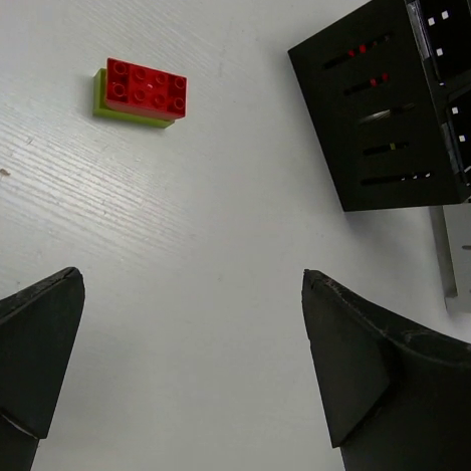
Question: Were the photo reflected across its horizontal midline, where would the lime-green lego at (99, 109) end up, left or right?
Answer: Left.

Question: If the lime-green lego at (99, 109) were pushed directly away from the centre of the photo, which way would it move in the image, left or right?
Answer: Left.

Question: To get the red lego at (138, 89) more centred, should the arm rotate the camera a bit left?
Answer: Yes.

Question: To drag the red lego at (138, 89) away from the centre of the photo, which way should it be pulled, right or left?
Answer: Left.

